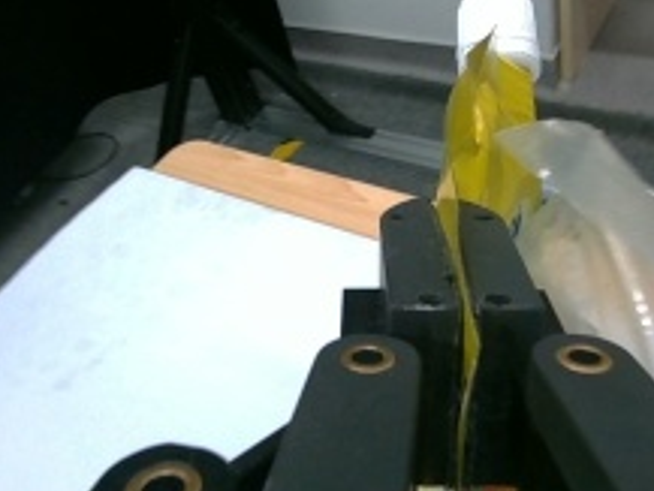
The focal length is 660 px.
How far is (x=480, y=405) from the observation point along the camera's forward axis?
0.081 meters

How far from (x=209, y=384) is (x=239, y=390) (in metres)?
0.022

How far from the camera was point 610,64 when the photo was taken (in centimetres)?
144.6

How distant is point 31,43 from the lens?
1.377 metres

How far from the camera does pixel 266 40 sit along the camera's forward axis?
149.6 centimetres

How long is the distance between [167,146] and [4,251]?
43.6 centimetres

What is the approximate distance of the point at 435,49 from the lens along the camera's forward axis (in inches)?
60.19

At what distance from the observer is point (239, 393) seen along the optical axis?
1.313 ft

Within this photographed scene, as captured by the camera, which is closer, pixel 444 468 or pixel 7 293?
pixel 444 468

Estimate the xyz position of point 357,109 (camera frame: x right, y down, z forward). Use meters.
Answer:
(0.077, -0.333, 1.591)

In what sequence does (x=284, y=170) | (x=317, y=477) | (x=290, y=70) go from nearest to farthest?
1. (x=317, y=477)
2. (x=284, y=170)
3. (x=290, y=70)

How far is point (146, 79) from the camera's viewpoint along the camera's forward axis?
1644 mm

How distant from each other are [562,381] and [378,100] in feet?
5.173

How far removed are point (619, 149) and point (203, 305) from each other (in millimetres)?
1087

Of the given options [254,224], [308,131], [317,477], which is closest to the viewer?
[317,477]

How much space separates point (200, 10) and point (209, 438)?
1210mm

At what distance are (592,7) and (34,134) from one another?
1.283 meters

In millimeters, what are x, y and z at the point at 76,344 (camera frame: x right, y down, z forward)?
(-168, 67, 461)

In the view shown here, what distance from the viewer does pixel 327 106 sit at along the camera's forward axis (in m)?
1.483

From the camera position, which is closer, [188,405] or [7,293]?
[188,405]

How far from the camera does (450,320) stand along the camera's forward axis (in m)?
0.080

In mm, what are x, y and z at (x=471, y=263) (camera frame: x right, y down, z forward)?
(20, 2, 89)

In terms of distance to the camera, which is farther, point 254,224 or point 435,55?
point 435,55
